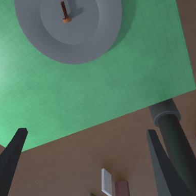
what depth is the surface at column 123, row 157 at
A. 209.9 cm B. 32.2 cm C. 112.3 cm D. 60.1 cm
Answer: A
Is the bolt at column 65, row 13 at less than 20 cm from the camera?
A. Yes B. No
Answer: B
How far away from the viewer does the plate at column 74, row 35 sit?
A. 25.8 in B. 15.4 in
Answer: B
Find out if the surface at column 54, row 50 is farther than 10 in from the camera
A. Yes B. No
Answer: A
